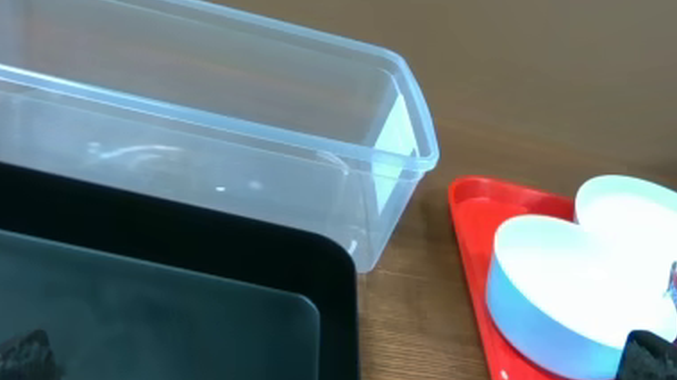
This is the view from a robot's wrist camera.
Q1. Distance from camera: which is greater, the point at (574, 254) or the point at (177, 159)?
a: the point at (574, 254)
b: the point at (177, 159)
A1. a

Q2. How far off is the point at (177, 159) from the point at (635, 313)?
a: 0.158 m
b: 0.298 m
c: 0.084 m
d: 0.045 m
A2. b

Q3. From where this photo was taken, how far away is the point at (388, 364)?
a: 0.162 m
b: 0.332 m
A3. b

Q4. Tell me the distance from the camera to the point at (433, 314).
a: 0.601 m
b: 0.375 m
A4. b

